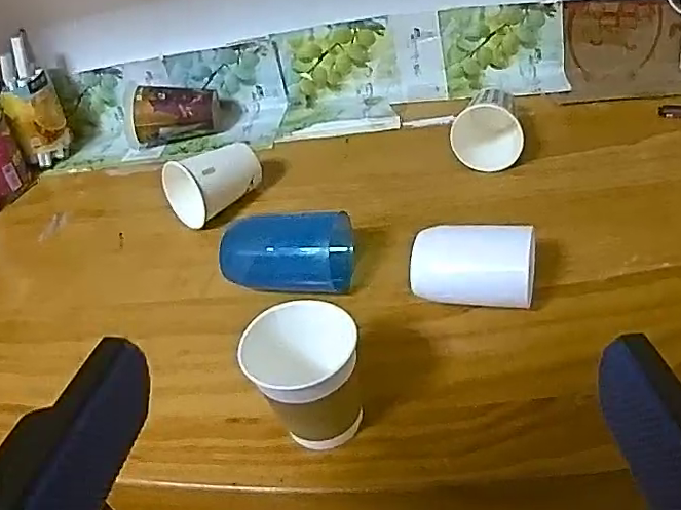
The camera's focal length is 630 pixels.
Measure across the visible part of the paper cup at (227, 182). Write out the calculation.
Physical span: about 10.4 cm
Endpoints: (166, 201), (262, 172)
Apparent span = sqrt((262 - 166)^2 + (201 - 172)^2) = 100 px
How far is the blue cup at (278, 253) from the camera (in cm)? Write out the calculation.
Physical span: about 11.3 cm
Endpoints: (218, 253), (354, 253)
Apparent span = 354 - 218 = 136 px
Depth = focal length * physical span / apparent span = 630 * 11.3 / 136 = 52.3 cm
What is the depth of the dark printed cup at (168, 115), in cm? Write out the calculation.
Physical span: about 11.9 cm
Endpoints: (129, 115), (223, 115)
Apparent span = 223 - 129 = 94 px
Depth = focal length * physical span / apparent span = 630 * 11.9 / 94 = 79.8 cm
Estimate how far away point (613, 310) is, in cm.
44.5
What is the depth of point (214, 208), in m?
0.60
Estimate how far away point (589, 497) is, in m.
0.36
